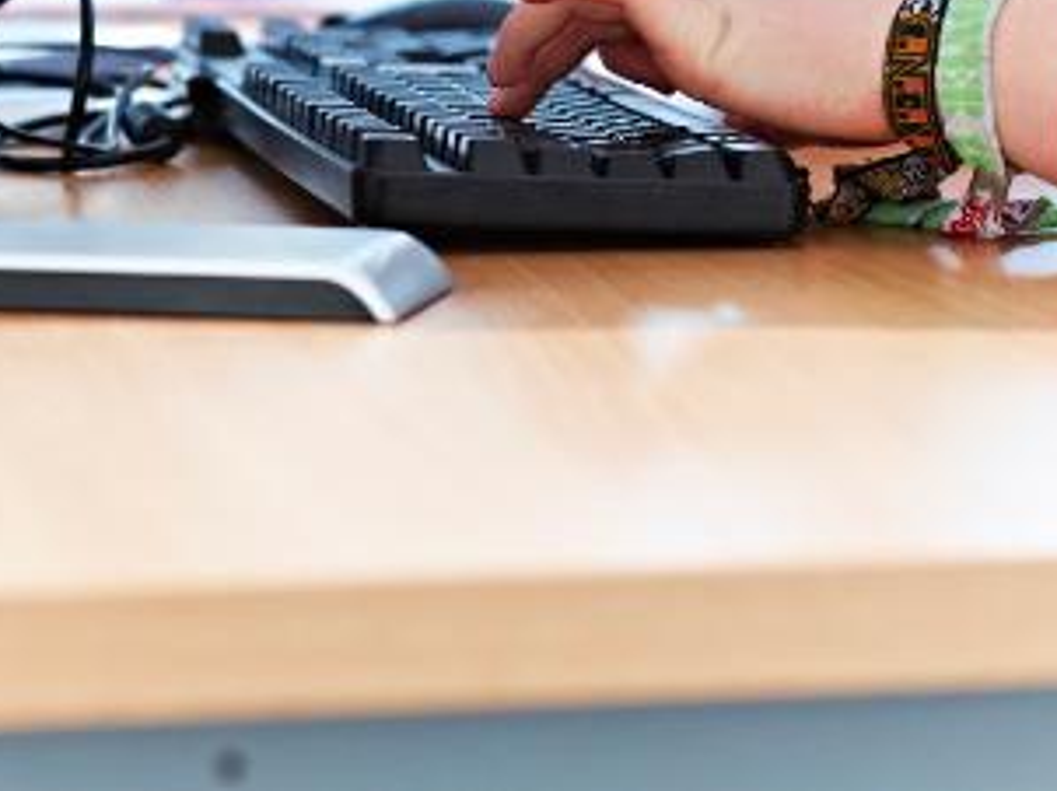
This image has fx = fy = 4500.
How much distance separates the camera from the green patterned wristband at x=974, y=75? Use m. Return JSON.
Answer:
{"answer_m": 1.32}
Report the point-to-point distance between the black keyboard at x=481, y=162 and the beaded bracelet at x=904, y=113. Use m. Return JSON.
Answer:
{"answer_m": 0.14}
